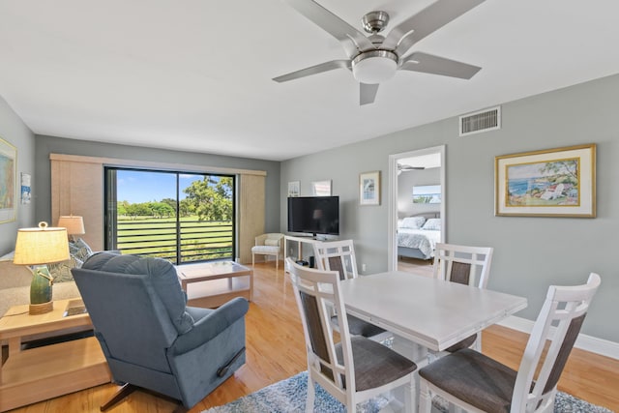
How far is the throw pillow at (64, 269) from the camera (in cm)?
291.8
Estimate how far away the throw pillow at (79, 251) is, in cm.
341.6
